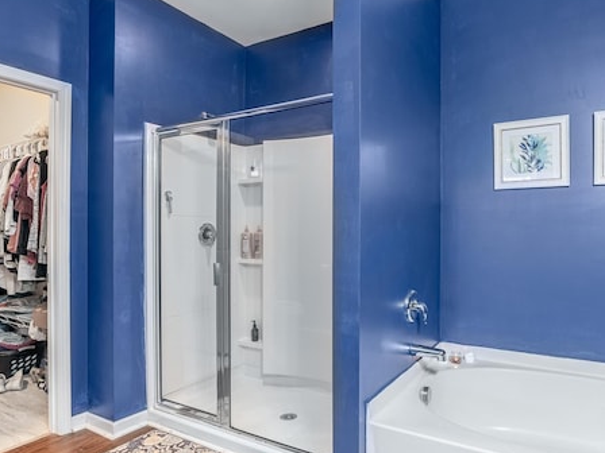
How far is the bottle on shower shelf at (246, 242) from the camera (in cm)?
307.8
